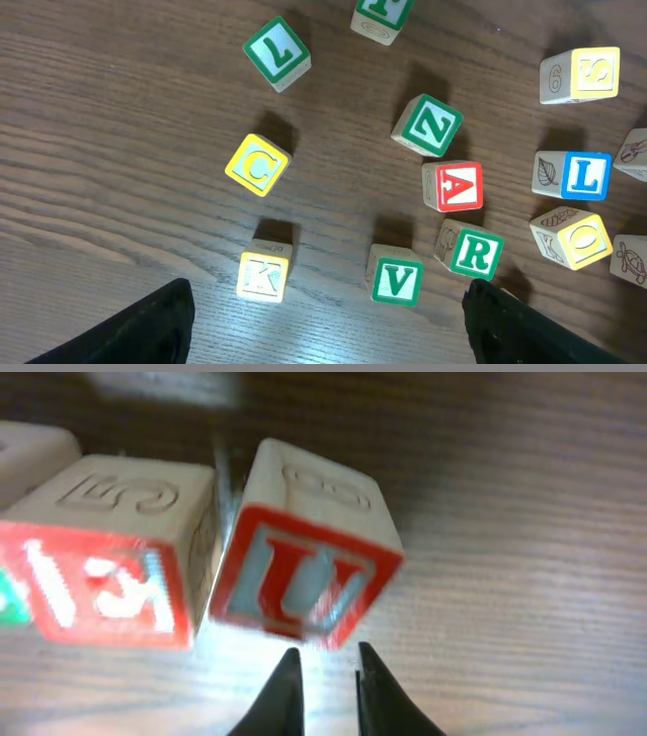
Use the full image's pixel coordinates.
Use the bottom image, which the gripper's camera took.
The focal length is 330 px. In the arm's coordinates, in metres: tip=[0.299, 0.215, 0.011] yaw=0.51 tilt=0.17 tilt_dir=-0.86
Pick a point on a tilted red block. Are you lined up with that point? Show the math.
Tilted red block: pixel (303, 564)
Where the gripper would land: (318, 620)
Offset right in the picture ≈ -0.003 m
Offset up in the picture ≈ 0.046 m
Picture right, in the arm's axes = (cos(yaw), sin(yaw)) = (cos(0.51), sin(0.51)) = (0.873, 0.488)
Picture up, in the arm's axes = (-sin(yaw), cos(yaw)) = (-0.488, 0.873)
Move = offset right × picture right + offset up × picture up = -0.003 × (0.873, 0.488) + 0.046 × (-0.488, 0.873) = (-0.025, 0.039) m
Target = tip + move = (0.299, 0.215) + (-0.025, 0.039) = (0.274, 0.254) m
Distance to move = √((-0.025)² + 0.039²) = 0.046 m
Lined up (within 0.02 m)? 0.046 ≥ 0.02, so no
